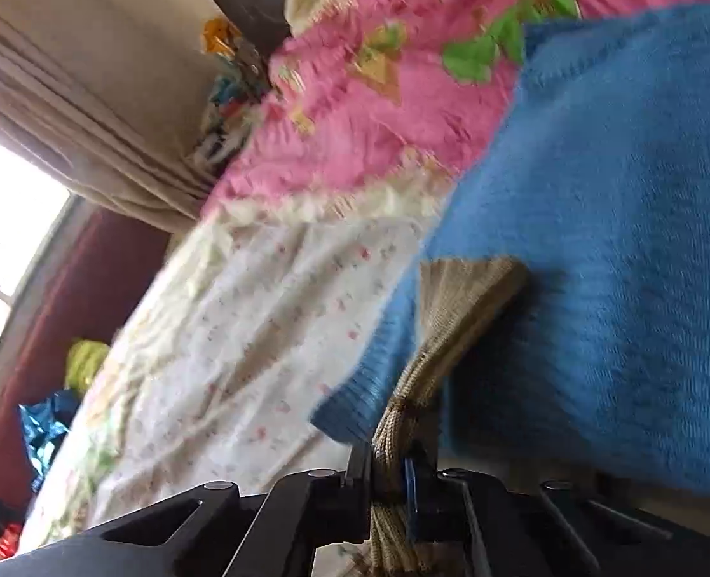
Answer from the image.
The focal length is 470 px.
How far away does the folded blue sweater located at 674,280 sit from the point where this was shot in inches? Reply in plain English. That's 4.2 inches.
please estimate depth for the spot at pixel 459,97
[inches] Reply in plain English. I'd estimate 12.3 inches.
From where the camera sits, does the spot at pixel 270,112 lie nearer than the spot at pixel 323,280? no
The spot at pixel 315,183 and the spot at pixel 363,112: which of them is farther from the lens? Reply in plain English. The spot at pixel 315,183.
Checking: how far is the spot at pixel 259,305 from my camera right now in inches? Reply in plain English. It's about 19.0 inches away.
